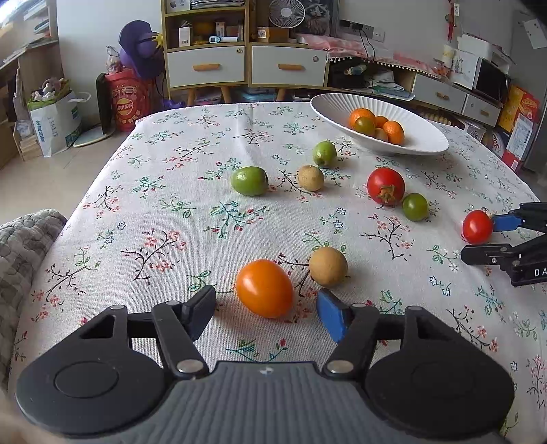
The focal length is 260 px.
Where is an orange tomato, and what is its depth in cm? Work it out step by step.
Pixel: (264, 288)
Edge pixels: (245, 265), (285, 316)
Apparent size = √((285 - 245)² + (316 - 265)²) = 65 px
True size ≈ 3.8 cm
Depth = focal length × true size / apparent size = 260 × 3.8 / 65 = 15.2 cm
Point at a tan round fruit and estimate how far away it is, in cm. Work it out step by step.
Pixel: (328, 267)
Edge pixels: (321, 247), (335, 286)
Apparent size = √((335 - 321)² + (286 - 247)²) = 41 px
True size ≈ 2.7 cm
Depth = focal length × true size / apparent size = 260 × 2.7 / 41 = 17.1 cm
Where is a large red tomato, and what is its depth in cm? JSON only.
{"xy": [386, 186], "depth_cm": 21.1}
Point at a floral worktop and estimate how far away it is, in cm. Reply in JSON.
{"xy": [143, 191], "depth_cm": 24.0}
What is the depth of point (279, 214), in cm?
21.7
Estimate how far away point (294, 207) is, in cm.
22.4
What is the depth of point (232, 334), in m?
0.142
